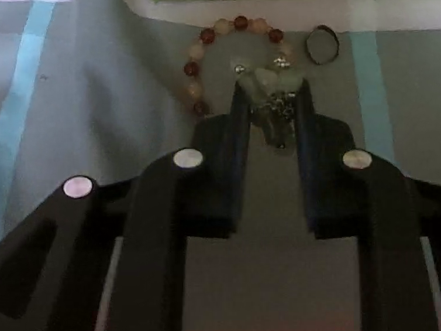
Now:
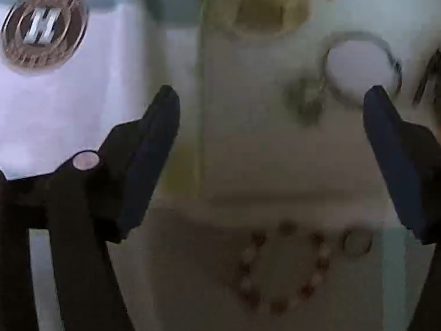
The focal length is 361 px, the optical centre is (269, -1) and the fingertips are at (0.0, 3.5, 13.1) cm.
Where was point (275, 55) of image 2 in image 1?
out of view
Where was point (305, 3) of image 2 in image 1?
out of view
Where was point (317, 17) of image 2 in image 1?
out of view
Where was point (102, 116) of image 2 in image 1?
out of view
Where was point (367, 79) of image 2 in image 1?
out of view
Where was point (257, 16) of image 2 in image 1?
out of view
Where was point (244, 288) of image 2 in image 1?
[191, 95]
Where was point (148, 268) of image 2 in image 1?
[90, 68]
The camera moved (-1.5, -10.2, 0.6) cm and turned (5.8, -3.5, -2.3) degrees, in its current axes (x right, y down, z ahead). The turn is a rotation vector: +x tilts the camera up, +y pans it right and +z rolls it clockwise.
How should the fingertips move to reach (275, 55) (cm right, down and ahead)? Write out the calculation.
In image 1: out of view, so can't triangulate
Depth by eye ≈ 24.9 cm
Right of the camera = (x - centre x) × depth / focal length = (275 - 269) × 24.9 / 361 = 0.4 cm
Down from the camera = (y - centre y) × depth / focal length = (55 - (-1)) × 24.9 / 361 = 3.9 cm
Offset = (right, down, depth) - fingertips = (0.4, 3.9, 24.9) - (0.0, 3.5, 13.1) = (0.4, 0.4, 11.8) cm
Between the fingers? no
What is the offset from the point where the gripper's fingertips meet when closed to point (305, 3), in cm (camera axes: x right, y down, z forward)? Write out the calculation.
In image 1: out of view, so can't triangulate
Depth by eye ≈ 25.4 cm
Right of the camera = (x - centre x) × depth / focal length = (305 - 269) × 25.4 / 361 = 2.5 cm
Down from the camera = (y - centre y) × depth / focal length = (3 - (-1)) × 25.4 / 361 = 0.3 cm
Offset = (right, down, depth) - fingertips = (2.5, 0.3, 25.4) - (0.0, 3.5, 13.1) = (2.5, -3.2, 12.3) cm
Between the fingers? no
